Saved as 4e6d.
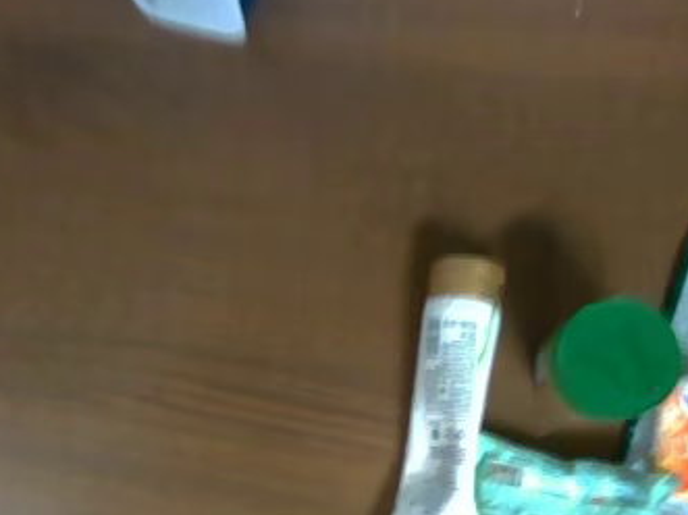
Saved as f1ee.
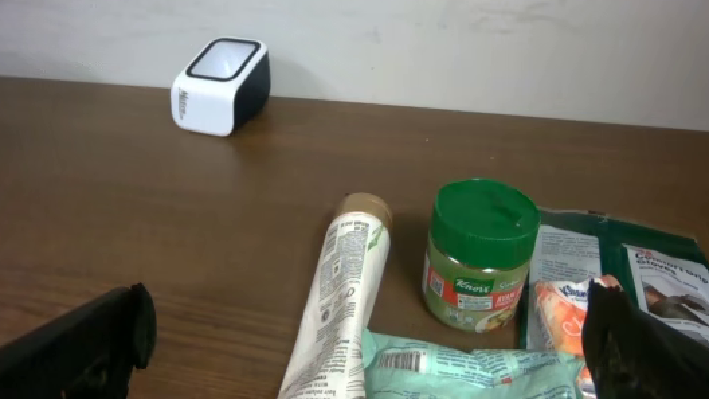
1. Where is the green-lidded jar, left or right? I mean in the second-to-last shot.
right
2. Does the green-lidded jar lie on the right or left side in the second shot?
right
